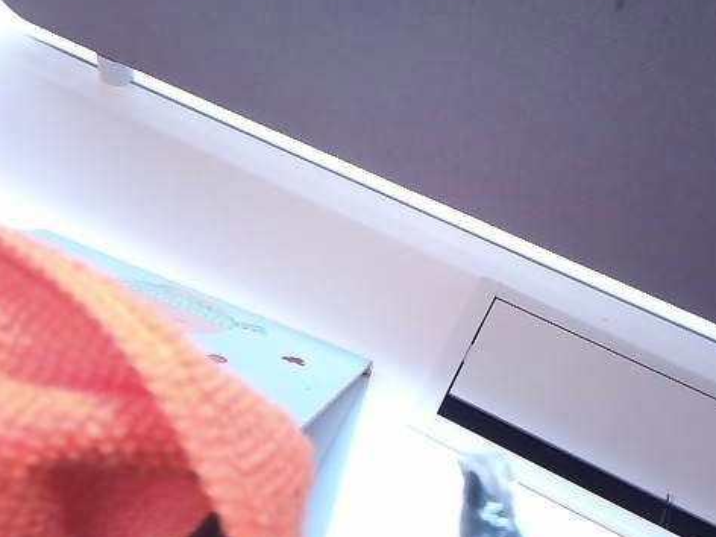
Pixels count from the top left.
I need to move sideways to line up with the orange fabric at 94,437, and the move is 0.035 meters left.
